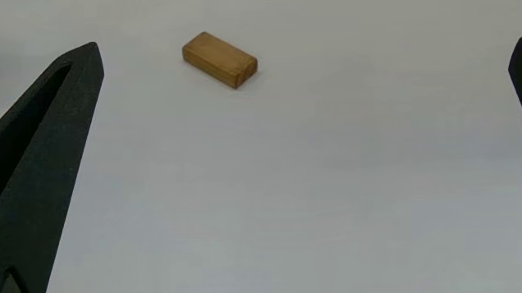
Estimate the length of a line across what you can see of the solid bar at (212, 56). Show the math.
True size: about 6.2 cm
Opposite edges: (187, 43), (251, 77)
Size in pixels = sqrt((251 - 187)^2 + (77 - 43)^2) = 72 px
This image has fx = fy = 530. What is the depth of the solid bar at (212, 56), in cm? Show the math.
Depth = focal length * true size / size in pixels = 530 * 6.2 / 72 = 45.6 cm
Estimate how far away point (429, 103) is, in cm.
41.9
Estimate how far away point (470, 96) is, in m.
0.424
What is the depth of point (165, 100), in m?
0.419
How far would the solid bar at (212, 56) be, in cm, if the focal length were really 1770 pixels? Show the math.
Depth = focal length * true size / size in pixels = 1770 * 6.2 / 72 = 152.4 cm
